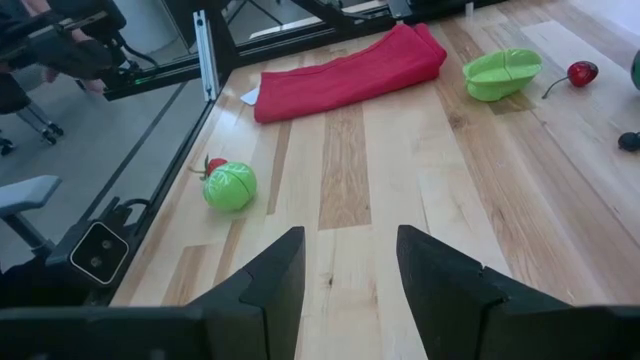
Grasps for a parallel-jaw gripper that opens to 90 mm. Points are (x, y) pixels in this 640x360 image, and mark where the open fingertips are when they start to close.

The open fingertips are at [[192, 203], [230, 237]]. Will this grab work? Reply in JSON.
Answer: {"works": false, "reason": "slips"}

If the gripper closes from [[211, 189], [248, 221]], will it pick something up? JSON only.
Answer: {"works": true}

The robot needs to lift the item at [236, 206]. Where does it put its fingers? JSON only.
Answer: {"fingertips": [[198, 220], [267, 170]]}

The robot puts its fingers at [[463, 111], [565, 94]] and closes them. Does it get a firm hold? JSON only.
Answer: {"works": false, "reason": "misses"}

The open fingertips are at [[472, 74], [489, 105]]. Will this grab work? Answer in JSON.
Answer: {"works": true}

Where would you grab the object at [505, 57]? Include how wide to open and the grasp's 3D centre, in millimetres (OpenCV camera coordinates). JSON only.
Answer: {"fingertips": [[456, 90], [550, 76]], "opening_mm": 90, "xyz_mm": [187, -103, 336]}

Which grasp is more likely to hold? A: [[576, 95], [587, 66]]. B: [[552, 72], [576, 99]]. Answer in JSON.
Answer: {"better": "A", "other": "slips"}

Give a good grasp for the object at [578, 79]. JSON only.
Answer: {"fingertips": [[552, 78], [609, 81]]}

